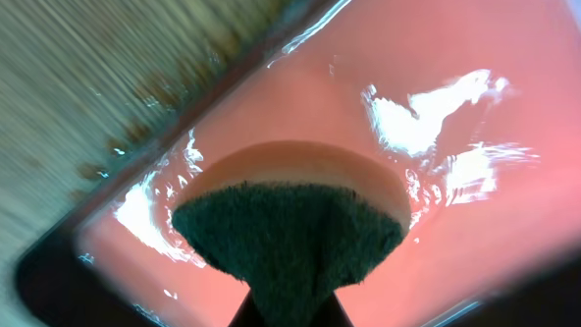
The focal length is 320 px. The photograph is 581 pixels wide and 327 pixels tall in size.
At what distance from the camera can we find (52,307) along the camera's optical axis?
0.475 feet

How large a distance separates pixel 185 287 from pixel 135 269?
29 millimetres

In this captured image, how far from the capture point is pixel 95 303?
0.528 feet

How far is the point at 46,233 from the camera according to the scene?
0.173 meters

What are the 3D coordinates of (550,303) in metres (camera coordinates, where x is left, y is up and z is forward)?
(-0.127, -0.069, 0.154)

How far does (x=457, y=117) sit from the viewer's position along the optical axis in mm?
140

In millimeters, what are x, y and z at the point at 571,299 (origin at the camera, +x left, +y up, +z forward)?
(-134, -64, 149)

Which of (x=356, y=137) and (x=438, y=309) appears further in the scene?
(x=438, y=309)

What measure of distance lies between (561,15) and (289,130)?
0.383ft

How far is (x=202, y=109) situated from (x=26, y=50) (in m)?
0.083

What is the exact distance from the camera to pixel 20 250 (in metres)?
0.178

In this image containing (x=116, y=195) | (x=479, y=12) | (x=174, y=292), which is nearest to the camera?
(x=479, y=12)

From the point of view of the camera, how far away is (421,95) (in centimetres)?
13.7

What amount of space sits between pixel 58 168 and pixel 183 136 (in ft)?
0.239

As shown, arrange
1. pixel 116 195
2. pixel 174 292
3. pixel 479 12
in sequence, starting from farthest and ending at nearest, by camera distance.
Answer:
pixel 174 292 → pixel 116 195 → pixel 479 12

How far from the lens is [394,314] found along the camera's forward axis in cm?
18.1

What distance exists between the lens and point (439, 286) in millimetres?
173

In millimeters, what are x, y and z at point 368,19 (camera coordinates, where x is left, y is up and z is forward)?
(-31, 57, 126)

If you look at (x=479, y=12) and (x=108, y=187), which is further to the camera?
(x=108, y=187)

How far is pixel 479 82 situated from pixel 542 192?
0.217 ft

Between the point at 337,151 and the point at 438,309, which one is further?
the point at 438,309

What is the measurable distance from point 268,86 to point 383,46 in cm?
5.0

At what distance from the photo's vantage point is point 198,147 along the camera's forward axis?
0.483 ft
